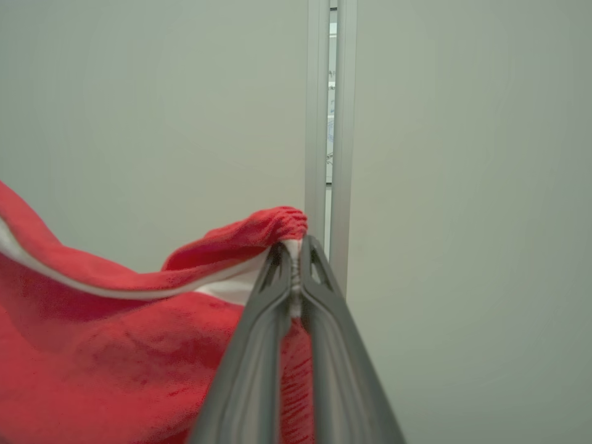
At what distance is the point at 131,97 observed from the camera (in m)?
0.582

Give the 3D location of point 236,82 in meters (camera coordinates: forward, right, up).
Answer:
(0.551, -0.109, 0.255)

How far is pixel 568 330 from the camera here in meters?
0.494

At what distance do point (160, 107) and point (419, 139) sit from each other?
1.573ft

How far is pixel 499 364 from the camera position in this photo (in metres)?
0.515

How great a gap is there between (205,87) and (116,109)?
0.641ft

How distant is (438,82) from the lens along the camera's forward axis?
0.507 metres

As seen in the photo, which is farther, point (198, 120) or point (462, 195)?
point (198, 120)

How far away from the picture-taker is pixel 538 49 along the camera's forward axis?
48.2 centimetres

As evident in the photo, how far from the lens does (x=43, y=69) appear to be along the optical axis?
23.96 inches

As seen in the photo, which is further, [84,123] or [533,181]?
[84,123]

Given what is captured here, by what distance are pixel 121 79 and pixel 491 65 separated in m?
0.672

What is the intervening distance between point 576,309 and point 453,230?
0.231 m

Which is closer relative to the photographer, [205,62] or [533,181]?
[533,181]

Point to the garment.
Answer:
(75, 345)

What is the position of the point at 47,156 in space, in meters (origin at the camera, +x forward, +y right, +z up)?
(0.622, -0.535, 0.142)

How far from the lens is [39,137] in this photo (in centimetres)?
62.2

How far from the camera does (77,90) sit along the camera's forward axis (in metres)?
0.599
